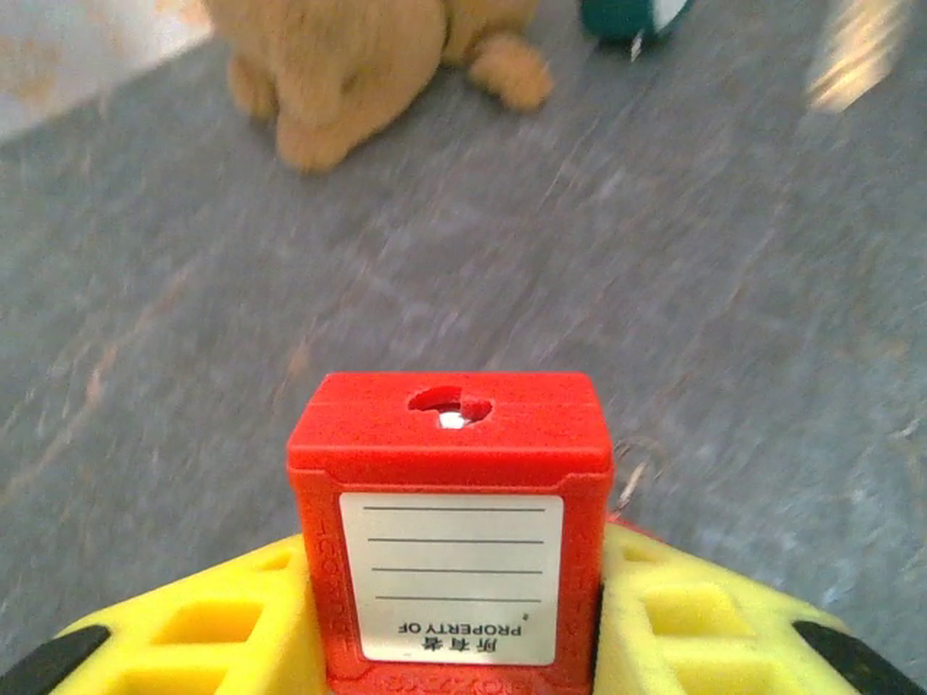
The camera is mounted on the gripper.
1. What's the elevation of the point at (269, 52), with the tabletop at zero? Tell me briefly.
Relative to the tabletop, the height of the point at (269, 52) is 0.084 m.
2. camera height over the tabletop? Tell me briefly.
The camera is 0.242 m above the tabletop.
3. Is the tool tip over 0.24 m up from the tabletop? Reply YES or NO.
NO
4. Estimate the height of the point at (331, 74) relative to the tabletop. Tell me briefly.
Measured up from the tabletop, the point at (331, 74) is at 0.065 m.
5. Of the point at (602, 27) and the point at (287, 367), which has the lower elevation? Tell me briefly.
Of the point at (602, 27) and the point at (287, 367), the point at (287, 367) is lower.
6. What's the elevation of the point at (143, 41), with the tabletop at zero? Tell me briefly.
Measured up from the tabletop, the point at (143, 41) is at 0.018 m.
